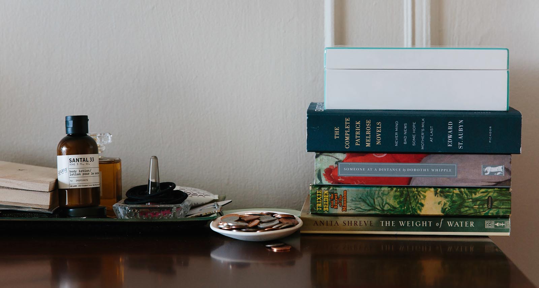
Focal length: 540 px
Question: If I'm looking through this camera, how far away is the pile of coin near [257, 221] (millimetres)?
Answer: 540 millimetres.

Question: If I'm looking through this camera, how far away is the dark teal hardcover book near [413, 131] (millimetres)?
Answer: 547 millimetres.

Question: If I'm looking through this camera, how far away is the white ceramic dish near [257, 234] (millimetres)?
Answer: 519 millimetres.

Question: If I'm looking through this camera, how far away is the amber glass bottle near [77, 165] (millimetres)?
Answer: 576 millimetres.

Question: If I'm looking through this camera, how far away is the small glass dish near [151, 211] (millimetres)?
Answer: 573 millimetres.

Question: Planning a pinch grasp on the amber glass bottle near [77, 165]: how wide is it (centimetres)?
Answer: 4.3 centimetres.

